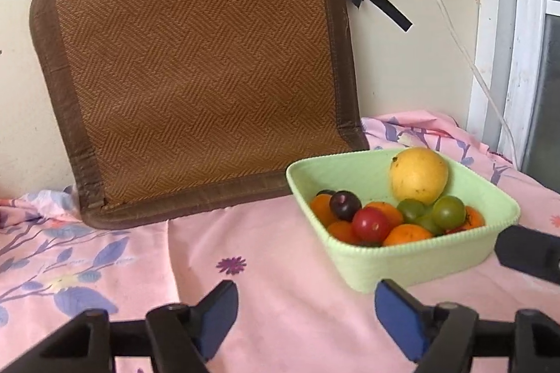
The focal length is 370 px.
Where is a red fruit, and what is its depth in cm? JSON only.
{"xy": [370, 223], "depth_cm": 28.1}
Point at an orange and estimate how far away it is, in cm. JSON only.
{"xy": [403, 232], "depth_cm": 28.1}
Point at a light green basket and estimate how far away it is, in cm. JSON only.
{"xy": [362, 172], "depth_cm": 39.2}
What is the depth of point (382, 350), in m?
0.227
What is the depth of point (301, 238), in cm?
34.4
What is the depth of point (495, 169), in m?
0.478
